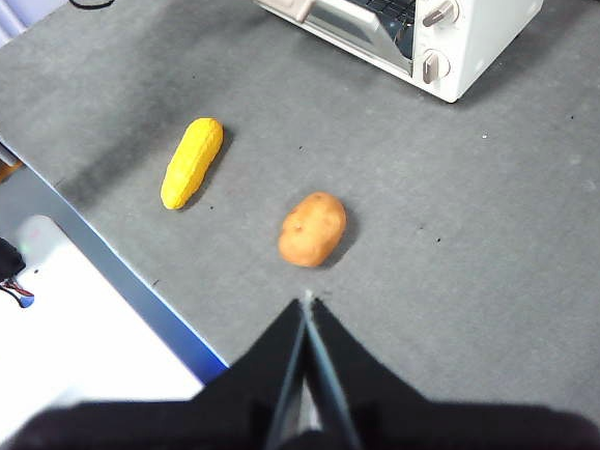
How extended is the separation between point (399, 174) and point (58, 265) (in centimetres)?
42.6

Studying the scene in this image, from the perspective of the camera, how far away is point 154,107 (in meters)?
0.67

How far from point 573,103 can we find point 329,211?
34.6 centimetres

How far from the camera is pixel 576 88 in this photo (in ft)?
1.92

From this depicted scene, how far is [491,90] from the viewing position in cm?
60.3

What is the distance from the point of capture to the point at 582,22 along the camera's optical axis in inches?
24.99

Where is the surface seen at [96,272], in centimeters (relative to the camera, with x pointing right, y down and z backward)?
(-24.1, 5.6, -56.2)

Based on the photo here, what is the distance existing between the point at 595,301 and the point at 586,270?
33mm

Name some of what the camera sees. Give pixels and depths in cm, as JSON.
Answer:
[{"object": "oven", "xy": [476, 15], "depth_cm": 46.6}, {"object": "table", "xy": [507, 211], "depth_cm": 52.2}]

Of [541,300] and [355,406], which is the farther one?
[541,300]

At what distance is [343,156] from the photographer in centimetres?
58.9

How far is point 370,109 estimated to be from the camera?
0.62 m

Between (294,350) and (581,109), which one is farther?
(581,109)

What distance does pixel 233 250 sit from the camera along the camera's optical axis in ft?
1.80

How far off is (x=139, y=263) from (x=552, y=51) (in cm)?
59.9

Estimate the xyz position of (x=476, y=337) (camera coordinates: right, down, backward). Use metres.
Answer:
(0.175, 0.112, -0.464)

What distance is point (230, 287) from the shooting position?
528 mm

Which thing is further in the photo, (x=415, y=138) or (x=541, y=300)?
(x=415, y=138)
